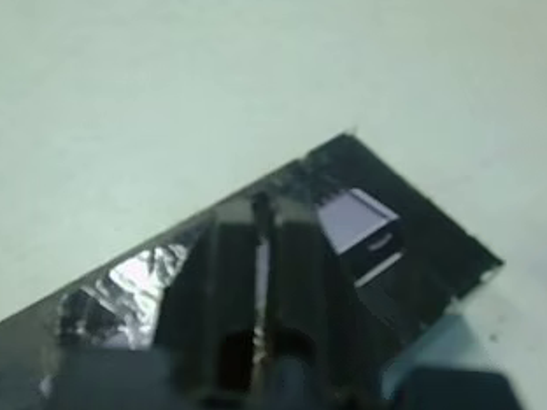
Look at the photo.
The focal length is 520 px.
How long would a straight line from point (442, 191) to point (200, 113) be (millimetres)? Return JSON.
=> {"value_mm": 88}
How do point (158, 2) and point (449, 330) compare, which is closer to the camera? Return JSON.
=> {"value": "point (449, 330)"}
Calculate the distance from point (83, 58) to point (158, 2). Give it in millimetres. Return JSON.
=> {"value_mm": 48}
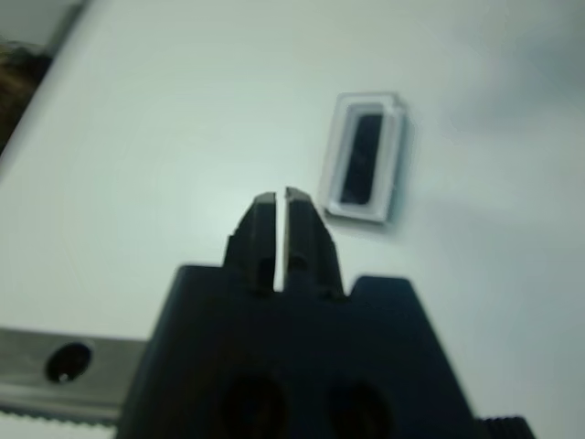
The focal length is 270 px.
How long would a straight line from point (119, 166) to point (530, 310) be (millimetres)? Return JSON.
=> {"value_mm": 416}
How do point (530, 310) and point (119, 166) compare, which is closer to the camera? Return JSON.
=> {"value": "point (530, 310)"}
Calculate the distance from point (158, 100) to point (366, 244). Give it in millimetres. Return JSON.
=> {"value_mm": 321}
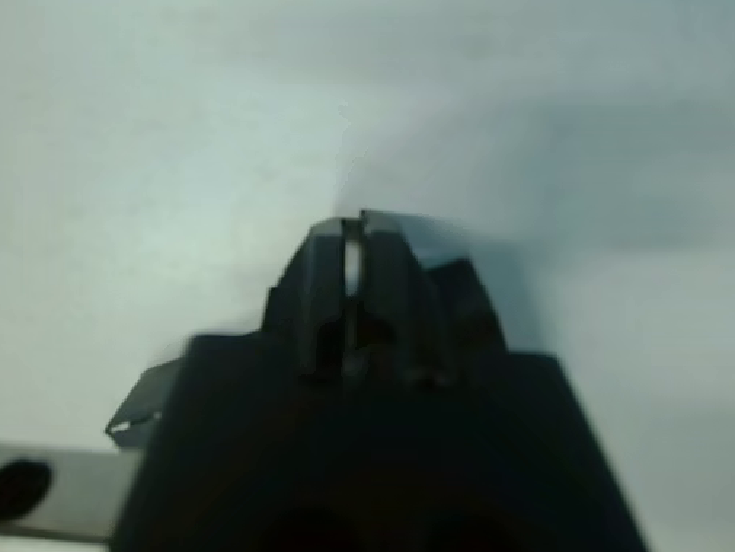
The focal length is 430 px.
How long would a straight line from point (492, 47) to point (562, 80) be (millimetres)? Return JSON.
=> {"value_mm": 19}
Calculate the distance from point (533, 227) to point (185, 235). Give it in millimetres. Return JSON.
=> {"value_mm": 98}
